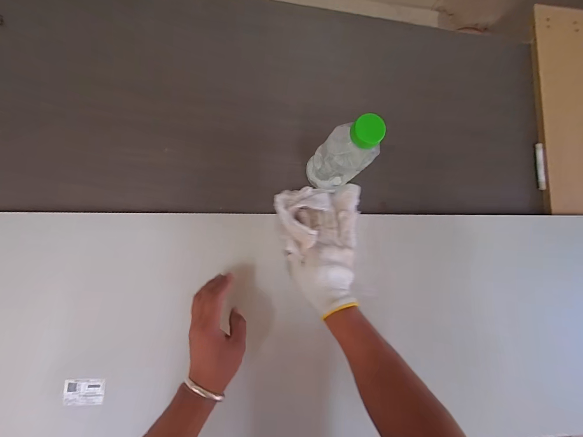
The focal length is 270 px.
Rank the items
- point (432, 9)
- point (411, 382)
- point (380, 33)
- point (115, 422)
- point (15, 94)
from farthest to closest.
point (432, 9) → point (115, 422) → point (380, 33) → point (15, 94) → point (411, 382)

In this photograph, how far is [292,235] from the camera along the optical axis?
0.447 metres

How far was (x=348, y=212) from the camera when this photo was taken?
0.500m

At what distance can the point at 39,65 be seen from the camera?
508mm

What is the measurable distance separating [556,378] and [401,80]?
0.980m

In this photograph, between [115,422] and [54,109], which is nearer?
[54,109]

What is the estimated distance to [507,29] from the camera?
3.992 ft

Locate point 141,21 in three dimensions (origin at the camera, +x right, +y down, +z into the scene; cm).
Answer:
(-28.6, -37.7, 52.0)

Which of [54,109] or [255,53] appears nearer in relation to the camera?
[54,109]

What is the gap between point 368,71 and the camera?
640 millimetres

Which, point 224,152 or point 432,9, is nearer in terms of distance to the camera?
point 224,152

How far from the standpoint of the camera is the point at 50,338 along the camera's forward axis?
0.821 meters

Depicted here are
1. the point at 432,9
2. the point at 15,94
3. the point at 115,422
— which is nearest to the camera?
the point at 15,94

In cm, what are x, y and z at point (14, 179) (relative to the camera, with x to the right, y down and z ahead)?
(-52.0, -7.4, 51.1)

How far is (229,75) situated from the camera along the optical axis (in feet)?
2.138

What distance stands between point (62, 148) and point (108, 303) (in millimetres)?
622

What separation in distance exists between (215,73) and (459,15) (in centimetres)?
129.9

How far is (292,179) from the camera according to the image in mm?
563

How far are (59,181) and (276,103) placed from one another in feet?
1.650

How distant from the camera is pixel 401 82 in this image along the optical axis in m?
0.602

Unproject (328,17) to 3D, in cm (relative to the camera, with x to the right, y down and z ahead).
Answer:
(8.6, -46.5, 62.8)

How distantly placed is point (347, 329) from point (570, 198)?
0.600 m

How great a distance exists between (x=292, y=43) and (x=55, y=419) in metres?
1.218
